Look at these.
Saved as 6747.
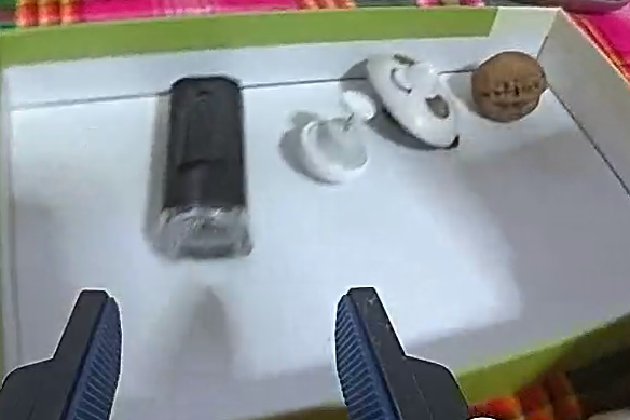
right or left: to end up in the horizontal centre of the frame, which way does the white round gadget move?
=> left
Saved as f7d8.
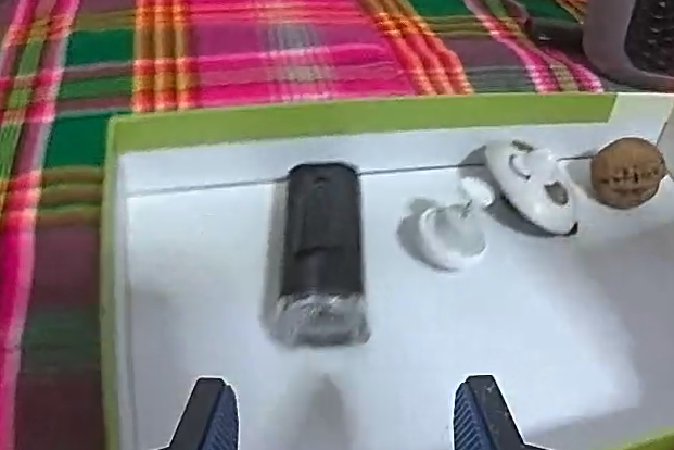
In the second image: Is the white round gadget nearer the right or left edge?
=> right
